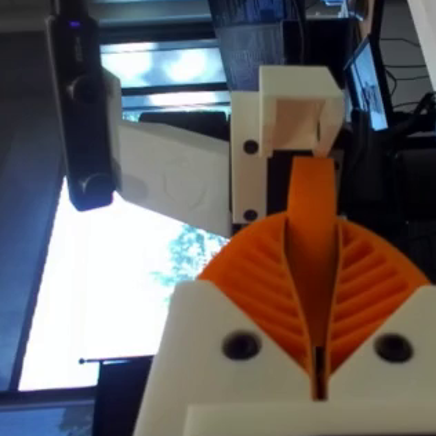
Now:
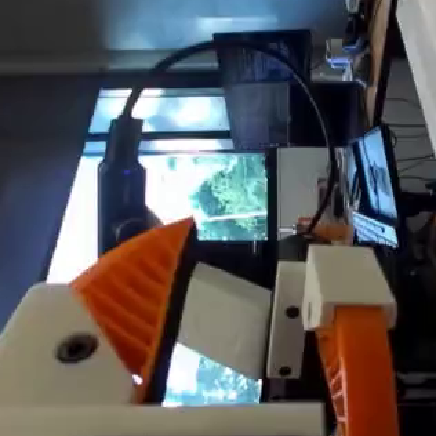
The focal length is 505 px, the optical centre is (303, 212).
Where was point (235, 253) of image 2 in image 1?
[199, 118]
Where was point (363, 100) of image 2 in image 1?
[359, 33]
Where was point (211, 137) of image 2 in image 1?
[208, 89]
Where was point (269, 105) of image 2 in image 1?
[263, 47]
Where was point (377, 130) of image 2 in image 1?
[367, 45]
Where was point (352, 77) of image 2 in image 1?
[348, 13]
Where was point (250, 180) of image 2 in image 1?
hidden
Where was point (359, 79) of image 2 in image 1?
[354, 12]
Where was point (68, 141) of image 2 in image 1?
hidden
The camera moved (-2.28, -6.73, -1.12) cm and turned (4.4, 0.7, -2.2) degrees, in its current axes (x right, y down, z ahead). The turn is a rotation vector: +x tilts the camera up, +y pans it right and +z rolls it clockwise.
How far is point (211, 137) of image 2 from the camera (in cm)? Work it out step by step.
In image 1: (208, 89)
Lens distortion: small
Without the rotation = (208, 89) rotated by (-4.4, -0.7, 2.2) degrees = (207, 126)
Shift in y = 126 - 137 = -11 px
Pixels from centre = 126 - 212 = -86 px
Depth = (focal length × move down - pixels from centre × move ahead) / shift = (505 × (-6.73) - (-86) × (-1.12)) / (-11) = (-3398.65 - 96.32) / (-11) = -3494.97 / (-11) = 317.7 cm
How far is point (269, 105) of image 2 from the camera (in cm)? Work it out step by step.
In image 1: (263, 47)
Lens distortion: small
Without the rotation = (263, 47) rotated by (-4.4, -0.7, 2.2) degrees = (263, 87)
Shift in y = 87 - 105 = -18 px
Pixels from centre = 87 - 212 = -125 px
Depth = (focal length × move down - pixels from centre × move ahead) / shift = (505 × (-6.73) - (-125) × (-1.12)) / (-18) = (-3398.65 - 140) / (-18) = -3538.65 / (-18) = 196.6 cm
